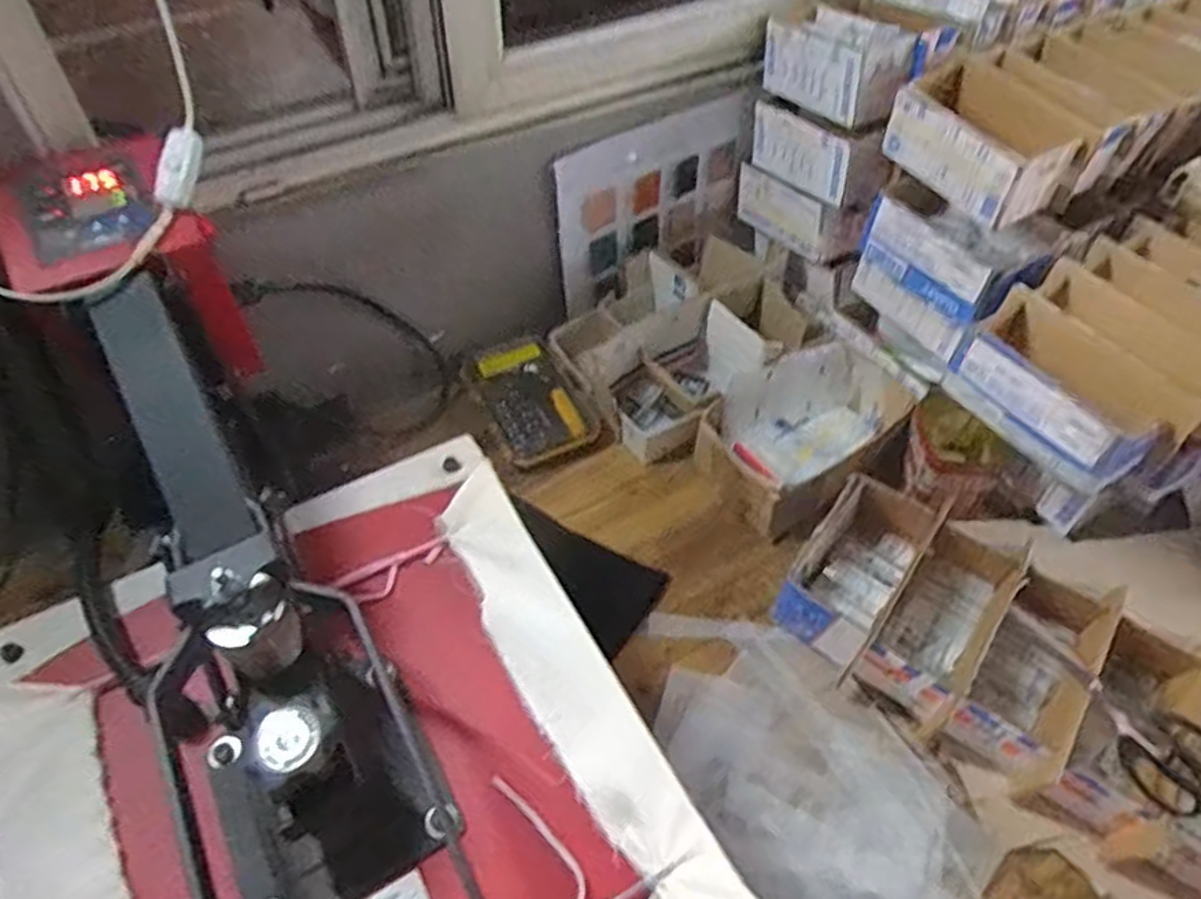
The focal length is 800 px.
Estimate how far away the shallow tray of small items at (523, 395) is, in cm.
94.6
